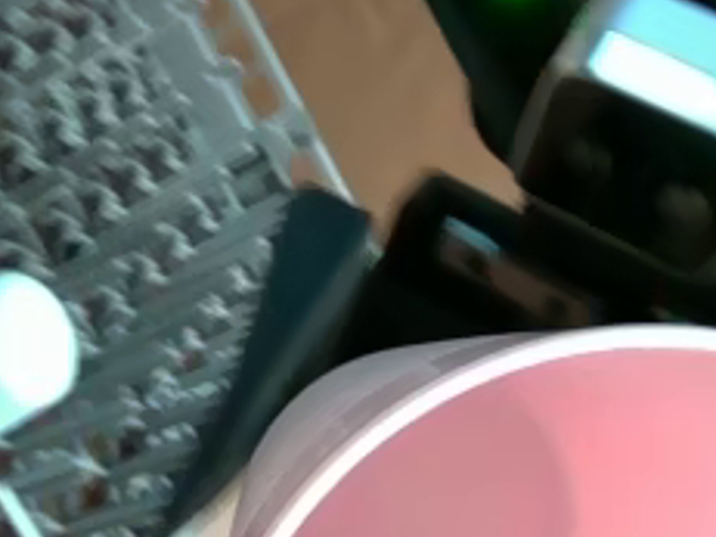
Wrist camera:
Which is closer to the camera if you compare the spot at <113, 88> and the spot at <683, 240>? The spot at <683, 240>.
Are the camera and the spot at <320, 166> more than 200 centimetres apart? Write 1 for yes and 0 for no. 0
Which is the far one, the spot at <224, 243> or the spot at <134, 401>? The spot at <224, 243>.
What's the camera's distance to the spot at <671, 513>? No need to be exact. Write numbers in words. Twelve centimetres.
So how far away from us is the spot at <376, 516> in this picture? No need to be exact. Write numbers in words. Thirteen centimetres.
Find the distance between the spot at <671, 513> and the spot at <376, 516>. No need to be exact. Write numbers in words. Four centimetres.
